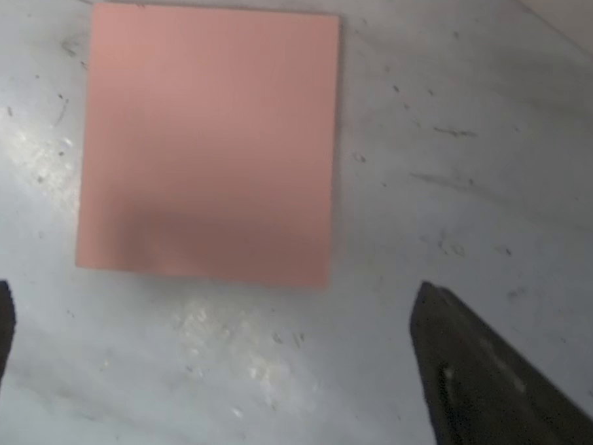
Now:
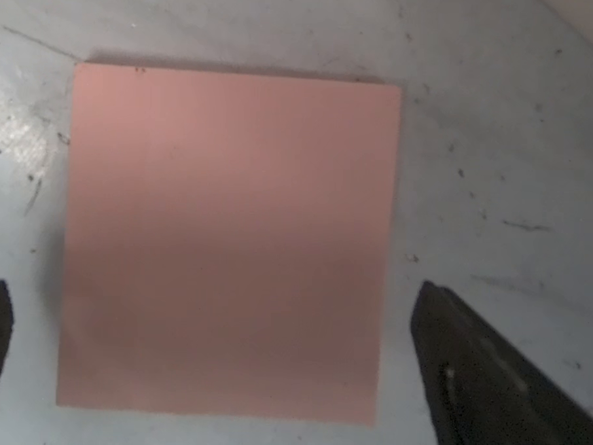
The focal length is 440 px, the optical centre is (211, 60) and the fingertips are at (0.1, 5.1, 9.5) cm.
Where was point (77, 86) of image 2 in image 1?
[95, 21]
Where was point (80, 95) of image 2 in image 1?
[96, 27]
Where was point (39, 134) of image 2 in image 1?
[67, 63]
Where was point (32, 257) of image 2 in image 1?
[60, 158]
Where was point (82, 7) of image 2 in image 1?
out of view
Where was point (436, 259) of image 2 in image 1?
[379, 159]
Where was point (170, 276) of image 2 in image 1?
[164, 168]
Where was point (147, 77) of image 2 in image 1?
[147, 12]
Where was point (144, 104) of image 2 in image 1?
[145, 33]
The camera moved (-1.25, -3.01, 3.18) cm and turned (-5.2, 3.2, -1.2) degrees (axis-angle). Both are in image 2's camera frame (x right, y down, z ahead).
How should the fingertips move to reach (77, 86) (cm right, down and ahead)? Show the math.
In image 1: (95, 21)
Lens distortion: small
Corrected for the turn = (95, 21) rotated by (5.2, -3.2, 1.2) degrees = (68, -23)
Parallax in y = -23 - 86 = -109 px
Pixels from centre = -23 - 60 = -83 px
Depth = (focal length × move down - pixels from centre × move ahead) / parallax = (440 × (-3.01) - (-83) × 3.18) / (-109) = (-1324.4 - (-263.94)) / (-109) = -1060.46 / (-109) = 9.7 cm
Right of the camera = (x - centre x) × depth / focal length = (77 - 211) × 9.7 / 440 = -3.0 cm
Down from the camera = (y - centre y) × depth / focal length = (86 - 60) × 9.7 / 440 = 0.6 cm
From the fingertips = (right, down, depth) - fingertips = (-3.0, 0.6, 9.7) - (0.1, 5.1, 9.5) = (-3.1, -4.5, 0.2) cm
If I closed now, would that point be between the fingertips? no
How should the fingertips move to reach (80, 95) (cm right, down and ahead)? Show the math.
In image 1: (96, 27)
Lens distortion: small
Corrected for the turn = (96, 27) rotated by (5.2, -3.2, 1.2) degrees = (69, -17)
Parallax in y = -17 - 95 = -112 px
Pixels from centre = -17 - 60 = -77 px
Depth = (focal length × move down - pixels from centre × move ahead) / parallax = (440 × (-3.01) - (-77) × 3.18) / (-112) = (-1324.4 - (-244.86)) / (-112) = -1079.54 / (-112) = 9.6 cm
Right of the camera = (x - centre x) × depth / focal length = (80 - 211) × 9.6 / 440 = -2.9 cm
Down from the camera = (y - centre y) × depth / focal length = (95 - 60) × 9.6 / 440 = 0.8 cm
From the fingertips = (right, down, depth) - fingertips = (-2.9, 0.8, 9.6) - (0.1, 5.1, 9.5) = (-3.0, -4.3, 0.1) cm
If I closed now, would that point be between the fingertips? no
